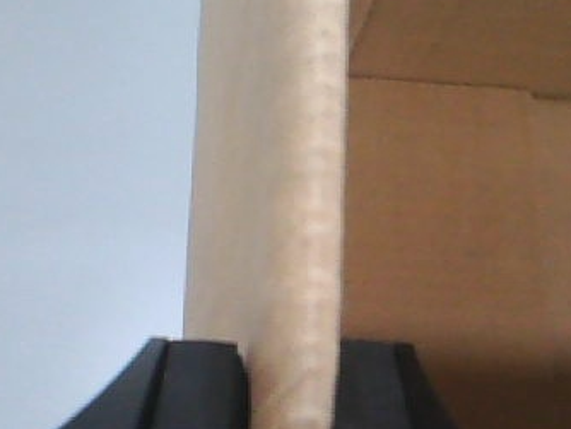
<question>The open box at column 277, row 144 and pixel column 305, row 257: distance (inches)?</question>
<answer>0.7 in</answer>
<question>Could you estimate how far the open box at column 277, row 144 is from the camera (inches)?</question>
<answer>4.4 in</answer>
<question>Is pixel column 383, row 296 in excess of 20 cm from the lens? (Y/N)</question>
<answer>Y</answer>
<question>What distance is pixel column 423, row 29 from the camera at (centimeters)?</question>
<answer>33.8 cm</answer>
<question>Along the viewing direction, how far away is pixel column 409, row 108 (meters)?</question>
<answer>0.372 m</answer>
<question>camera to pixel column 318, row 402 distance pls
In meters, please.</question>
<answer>0.094 m</answer>
